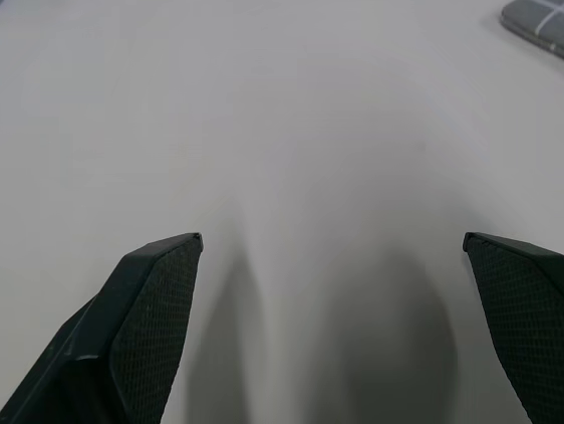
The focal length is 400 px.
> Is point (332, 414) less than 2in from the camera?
Nope.
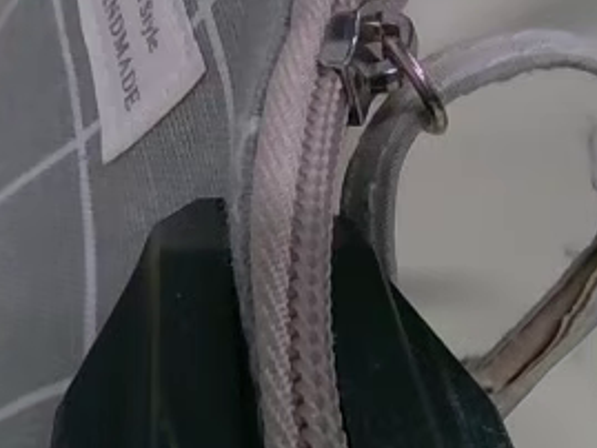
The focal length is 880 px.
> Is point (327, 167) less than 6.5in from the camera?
Yep.
